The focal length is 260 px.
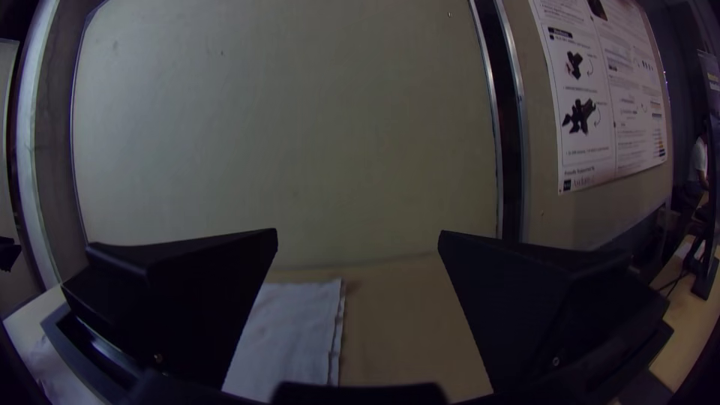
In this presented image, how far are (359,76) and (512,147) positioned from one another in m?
0.417

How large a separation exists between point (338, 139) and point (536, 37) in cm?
63.4

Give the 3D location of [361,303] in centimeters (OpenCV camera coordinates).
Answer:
(0.6, 23.5, 41.7)

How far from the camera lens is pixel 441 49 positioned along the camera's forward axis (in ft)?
1.819

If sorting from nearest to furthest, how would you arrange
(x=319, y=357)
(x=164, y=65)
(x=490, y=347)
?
(x=490, y=347) → (x=319, y=357) → (x=164, y=65)

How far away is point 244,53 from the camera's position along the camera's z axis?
548 millimetres

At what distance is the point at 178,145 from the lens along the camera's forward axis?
561 mm

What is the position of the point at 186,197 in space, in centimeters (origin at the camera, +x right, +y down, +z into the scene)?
(-45.7, 7.0, 57.2)

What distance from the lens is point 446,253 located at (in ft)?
0.330

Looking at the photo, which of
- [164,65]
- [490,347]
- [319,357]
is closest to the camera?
[490,347]

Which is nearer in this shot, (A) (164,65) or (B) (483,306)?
(B) (483,306)

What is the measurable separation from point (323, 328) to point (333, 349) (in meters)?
0.053

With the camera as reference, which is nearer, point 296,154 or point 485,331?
point 485,331

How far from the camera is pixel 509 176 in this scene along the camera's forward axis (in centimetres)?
57.4

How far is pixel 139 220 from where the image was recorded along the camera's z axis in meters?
0.574

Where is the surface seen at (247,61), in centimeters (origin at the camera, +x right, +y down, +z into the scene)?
(-27.1, -27.0, 55.0)

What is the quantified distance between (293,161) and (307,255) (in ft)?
0.739

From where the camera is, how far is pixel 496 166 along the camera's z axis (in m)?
0.580

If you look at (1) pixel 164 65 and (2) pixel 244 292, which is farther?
(1) pixel 164 65

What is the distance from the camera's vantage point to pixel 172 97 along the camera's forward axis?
0.549 meters

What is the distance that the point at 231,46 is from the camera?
1.788 ft

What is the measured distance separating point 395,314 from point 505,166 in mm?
443

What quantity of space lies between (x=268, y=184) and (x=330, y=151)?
6.50 inches
